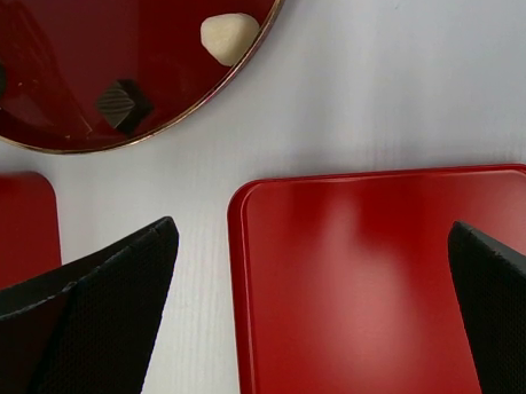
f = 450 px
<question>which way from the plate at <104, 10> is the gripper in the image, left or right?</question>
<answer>right</answer>
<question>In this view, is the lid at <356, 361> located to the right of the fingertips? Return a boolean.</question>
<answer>true</answer>
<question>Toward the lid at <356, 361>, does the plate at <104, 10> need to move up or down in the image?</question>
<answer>down</answer>
